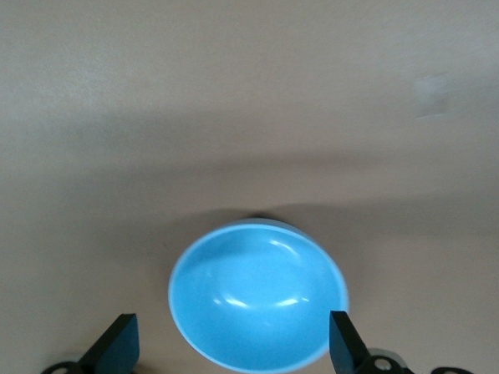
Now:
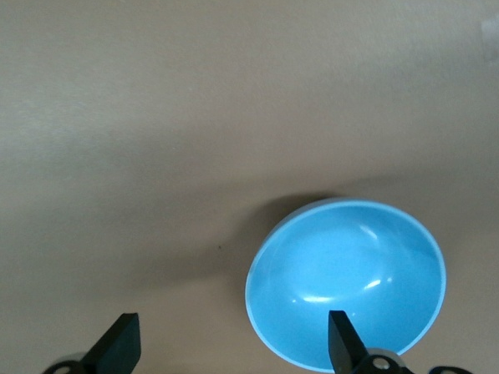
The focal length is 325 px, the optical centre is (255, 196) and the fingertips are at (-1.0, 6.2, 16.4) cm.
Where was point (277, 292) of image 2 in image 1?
[203, 290]
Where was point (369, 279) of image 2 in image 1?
[287, 295]
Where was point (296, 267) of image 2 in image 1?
[225, 272]
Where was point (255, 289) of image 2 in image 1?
[181, 283]
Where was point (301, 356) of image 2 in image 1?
[213, 350]
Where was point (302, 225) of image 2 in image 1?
[235, 236]
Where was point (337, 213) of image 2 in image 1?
[265, 233]
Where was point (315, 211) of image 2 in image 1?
[246, 227]
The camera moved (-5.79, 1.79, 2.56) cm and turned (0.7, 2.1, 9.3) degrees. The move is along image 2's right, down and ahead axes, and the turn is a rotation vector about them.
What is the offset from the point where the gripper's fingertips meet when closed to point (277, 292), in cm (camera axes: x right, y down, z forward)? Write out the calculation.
Match in image 1: (203, 290)
Lens distortion: small
Without the rotation = (203, 290) rotated by (-0.7, -2.1, -9.3) degrees = (207, 303)
Disparity in x = 207 - 277 = -70 px
Pixels from centre = 207 - 255 = -48 px
Depth = (focal length · move right - pixels from centre · move ahead) / disparity = (325 · (-5.79) - (-48) · 2.56) / (-70) = (-1881.75 - (-122.88)) / (-70) = -1758.87 / (-70) = 25.1 cm
Right of the camera = (x - centre x) · depth / focal length = (277 - 255) · 25.1 / 325 = 1.7 cm
Down from the camera = (y - centre y) · depth / focal length = (292 - 196) · 25.1 / 325 = 7.4 cm
From the fingertips = (right, down, depth) - fingertips = (1.7, 7.4, 25.1) - (-1.0, 6.2, 16.4) = (2.7, 1.2, 8.7) cm
If I closed now, would that point be between the fingertips? no
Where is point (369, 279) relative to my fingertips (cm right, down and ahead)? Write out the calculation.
Match in image 1: (287, 295)
Lens distortion: small
Without the rotation = (287, 295) rotated by (-0.7, -2.1, -9.3) degrees = (291, 293)
Disparity in x = 291 - 369 = -78 px
Pixels from centre = 291 - 255 = 36 px
Depth = (focal length · move right - pixels from centre · move ahead) / disparity = (325 · (-5.79) - 36 · 2.56) / (-78) = (-1881.75 - 92.16) / (-78) = -1973.91 / (-78) = 25.3 cm
Right of the camera = (x - centre x) · depth / focal length = (369 - 255) · 25.3 / 325 = 8.9 cm
Down from the camera = (y - centre y) · depth / focal length = (279 - 196) · 25.3 / 325 = 6.5 cm
From the fingertips = (right, down, depth) - fingertips = (8.9, 6.5, 25.3) - (-1.0, 6.2, 16.4) = (9.9, 0.3, 8.9) cm
If I closed now, would that point be between the fingertips? no
